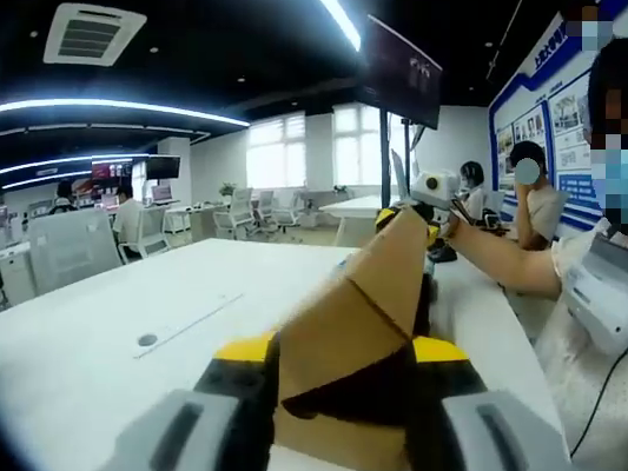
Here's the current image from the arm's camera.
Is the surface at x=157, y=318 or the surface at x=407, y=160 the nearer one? The surface at x=157, y=318.
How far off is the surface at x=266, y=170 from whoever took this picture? 5.22m.
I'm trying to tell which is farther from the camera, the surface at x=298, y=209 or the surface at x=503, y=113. The surface at x=298, y=209.
